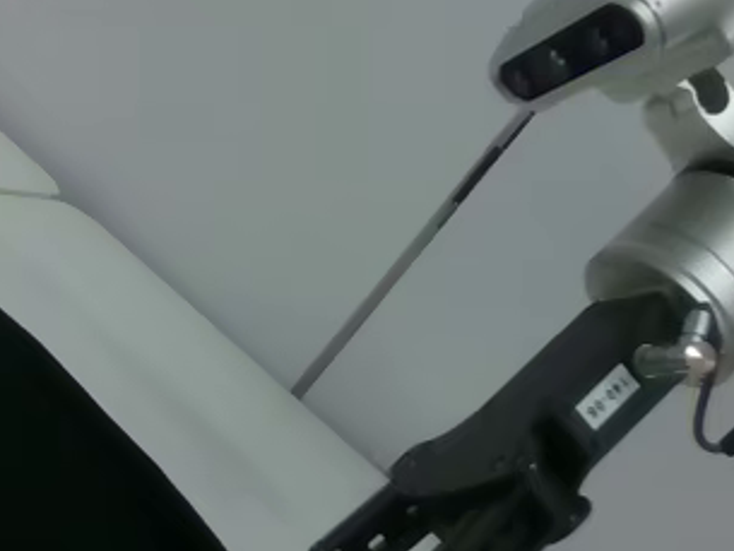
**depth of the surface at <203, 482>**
69.0cm

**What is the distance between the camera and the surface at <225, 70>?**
93.4cm

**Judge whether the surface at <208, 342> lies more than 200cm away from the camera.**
no

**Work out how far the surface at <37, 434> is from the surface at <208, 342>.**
38.4cm

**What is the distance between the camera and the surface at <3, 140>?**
95.2cm

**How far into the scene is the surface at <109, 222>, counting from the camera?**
95.5cm

